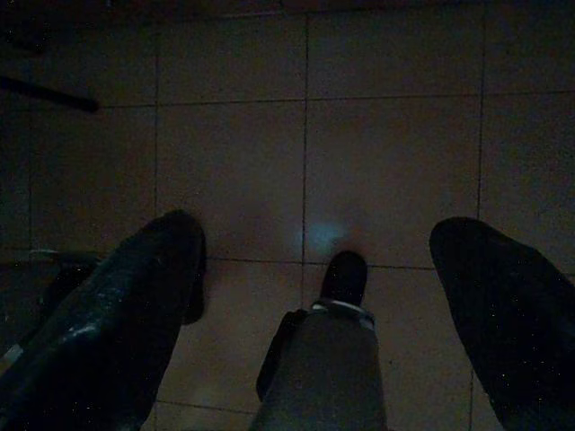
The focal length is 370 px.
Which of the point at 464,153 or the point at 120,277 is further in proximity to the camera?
the point at 464,153

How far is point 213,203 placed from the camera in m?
0.713

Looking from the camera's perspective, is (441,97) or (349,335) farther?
(441,97)

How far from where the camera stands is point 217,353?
0.717 m

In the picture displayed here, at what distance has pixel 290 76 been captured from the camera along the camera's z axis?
679mm

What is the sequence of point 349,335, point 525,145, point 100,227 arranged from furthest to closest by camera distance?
point 100,227 → point 525,145 → point 349,335

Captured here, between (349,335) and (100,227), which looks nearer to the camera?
(349,335)

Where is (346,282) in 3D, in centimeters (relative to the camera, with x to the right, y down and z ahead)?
(10.4, 12.5, 64.4)

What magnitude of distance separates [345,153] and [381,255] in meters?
0.196

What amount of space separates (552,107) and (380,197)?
1.037 feet

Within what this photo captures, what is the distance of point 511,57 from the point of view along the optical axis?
2.003ft

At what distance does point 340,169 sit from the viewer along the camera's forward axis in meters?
0.670

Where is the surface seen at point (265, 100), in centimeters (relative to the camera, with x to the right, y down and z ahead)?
(-4.2, -21.1, 68.9)

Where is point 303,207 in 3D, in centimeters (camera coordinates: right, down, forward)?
(2.9, -0.7, 68.3)

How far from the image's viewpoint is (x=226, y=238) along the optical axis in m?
0.710

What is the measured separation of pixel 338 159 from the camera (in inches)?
26.37

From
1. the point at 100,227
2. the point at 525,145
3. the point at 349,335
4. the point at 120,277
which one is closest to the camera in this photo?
the point at 120,277

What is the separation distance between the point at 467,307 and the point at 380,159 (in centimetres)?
59.9

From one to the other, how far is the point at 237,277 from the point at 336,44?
473 millimetres

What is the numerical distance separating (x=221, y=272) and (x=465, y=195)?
1.543ft

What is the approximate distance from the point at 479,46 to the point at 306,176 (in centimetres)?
36.8

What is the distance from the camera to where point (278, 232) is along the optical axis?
0.693 meters

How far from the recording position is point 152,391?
0.244 feet
